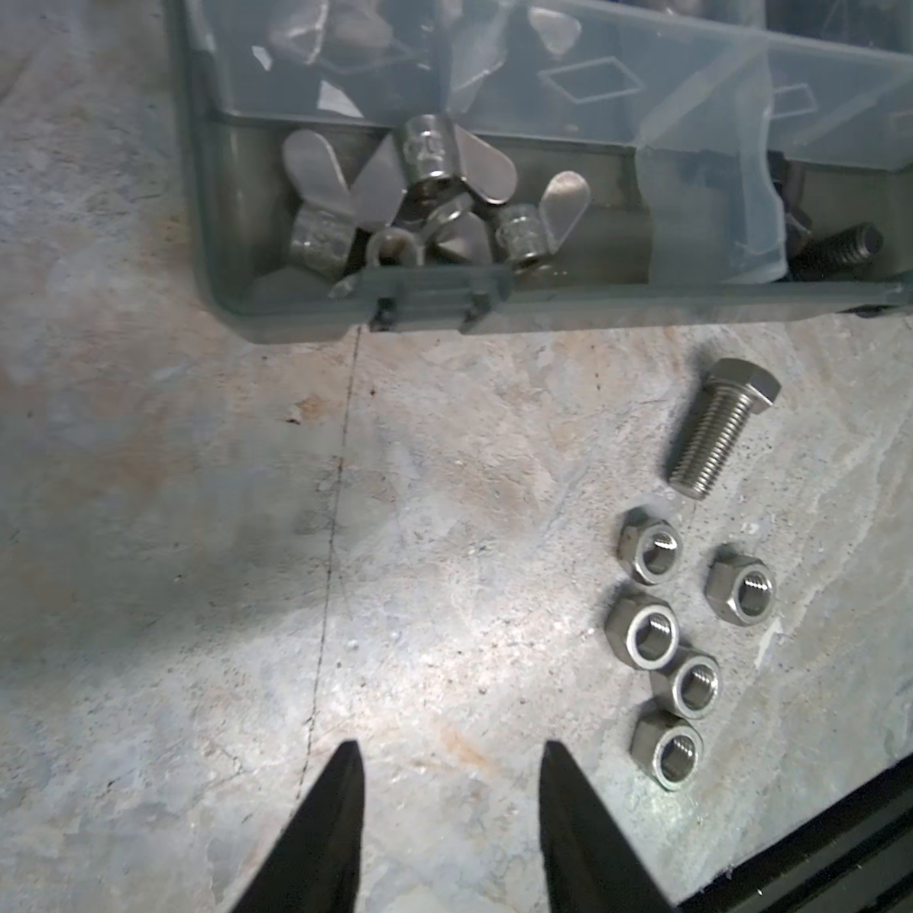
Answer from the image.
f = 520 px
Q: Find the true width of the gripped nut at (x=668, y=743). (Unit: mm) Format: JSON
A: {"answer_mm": 27}
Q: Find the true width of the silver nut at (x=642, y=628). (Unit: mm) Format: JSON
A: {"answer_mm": 28}
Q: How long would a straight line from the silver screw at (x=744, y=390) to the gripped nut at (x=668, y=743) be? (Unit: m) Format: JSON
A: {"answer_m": 0.131}
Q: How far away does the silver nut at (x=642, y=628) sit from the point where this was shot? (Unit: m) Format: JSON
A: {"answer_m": 0.200}
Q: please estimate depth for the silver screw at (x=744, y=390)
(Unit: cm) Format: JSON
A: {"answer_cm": 19.2}
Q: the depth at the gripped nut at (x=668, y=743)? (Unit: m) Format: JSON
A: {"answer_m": 0.203}
